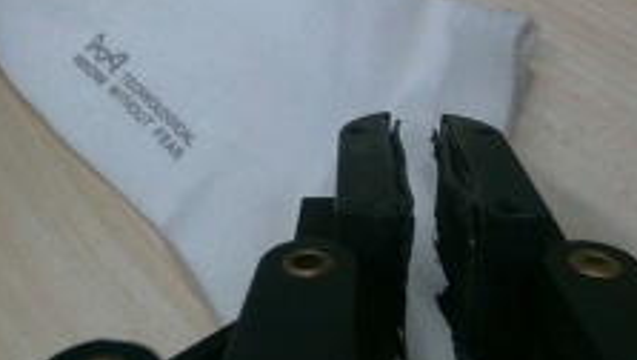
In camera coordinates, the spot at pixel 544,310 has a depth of 69 mm.
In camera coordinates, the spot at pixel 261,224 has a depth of 133 mm.
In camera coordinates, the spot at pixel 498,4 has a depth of 141 mm.
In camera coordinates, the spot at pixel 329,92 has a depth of 142 mm.
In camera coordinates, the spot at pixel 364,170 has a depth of 82 mm.
